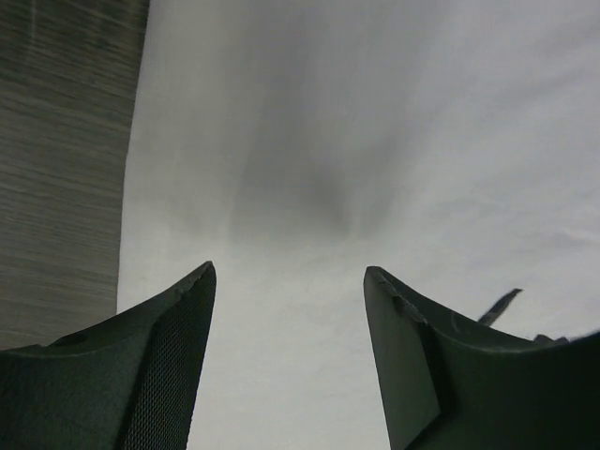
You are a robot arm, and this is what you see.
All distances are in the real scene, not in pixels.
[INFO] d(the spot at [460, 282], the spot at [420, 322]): 13.8 centimetres
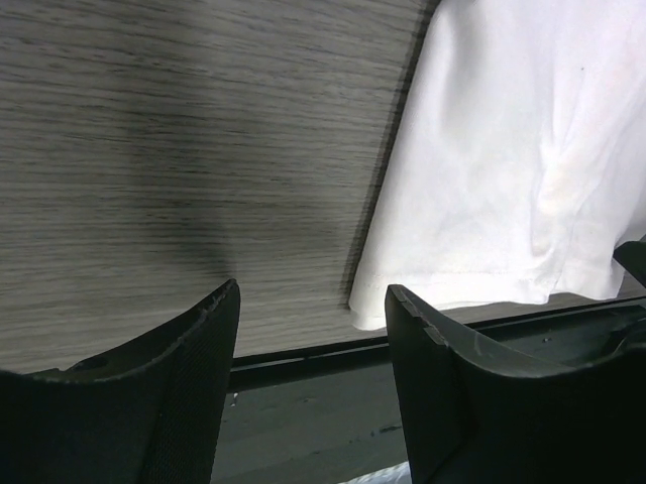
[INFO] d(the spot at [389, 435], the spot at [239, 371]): 13.5 centimetres
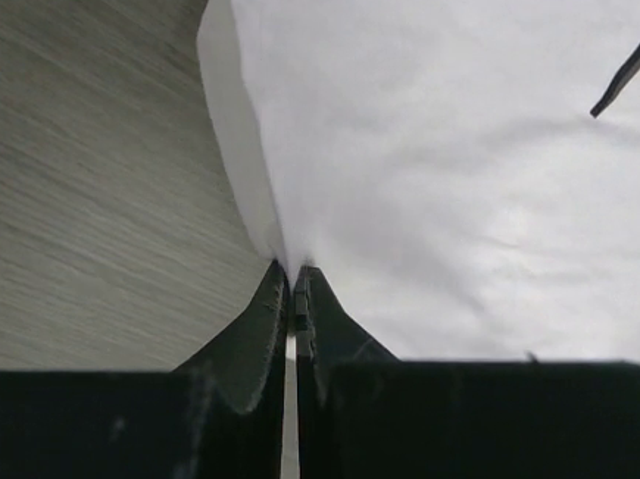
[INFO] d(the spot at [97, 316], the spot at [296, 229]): 9.7 centimetres
